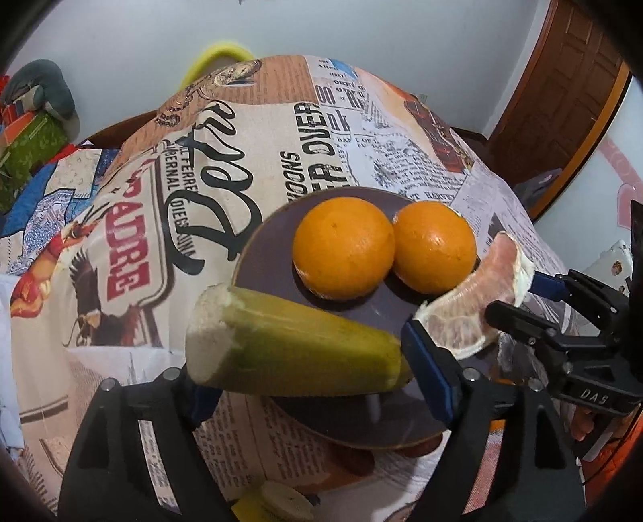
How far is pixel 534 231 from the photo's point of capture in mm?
266

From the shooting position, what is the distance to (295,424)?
11.6 centimetres

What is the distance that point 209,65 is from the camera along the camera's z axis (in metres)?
0.825

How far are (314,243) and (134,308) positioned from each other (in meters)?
0.126

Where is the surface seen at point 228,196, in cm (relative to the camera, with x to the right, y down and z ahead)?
(-8.6, -5.8, 21.2)

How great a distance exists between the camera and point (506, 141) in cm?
147.6

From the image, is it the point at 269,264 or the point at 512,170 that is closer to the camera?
the point at 269,264

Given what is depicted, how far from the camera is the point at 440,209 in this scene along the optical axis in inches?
5.88

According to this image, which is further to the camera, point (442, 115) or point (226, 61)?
point (442, 115)

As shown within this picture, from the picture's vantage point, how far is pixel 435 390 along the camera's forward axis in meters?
0.070

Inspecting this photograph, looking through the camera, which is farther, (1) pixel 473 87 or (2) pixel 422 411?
(1) pixel 473 87

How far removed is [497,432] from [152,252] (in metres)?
0.301

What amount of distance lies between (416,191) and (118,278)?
286mm

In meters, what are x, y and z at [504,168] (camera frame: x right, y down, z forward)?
(1.553, -0.779, 1.581)

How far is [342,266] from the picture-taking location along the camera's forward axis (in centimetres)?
13.2

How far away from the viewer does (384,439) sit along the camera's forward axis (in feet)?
0.341

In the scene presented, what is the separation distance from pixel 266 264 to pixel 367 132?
274 millimetres

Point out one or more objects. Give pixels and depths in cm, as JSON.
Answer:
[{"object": "counter", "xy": [200, 180], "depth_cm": 22.0}, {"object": "plate", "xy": [265, 257], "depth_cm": 16.1}]
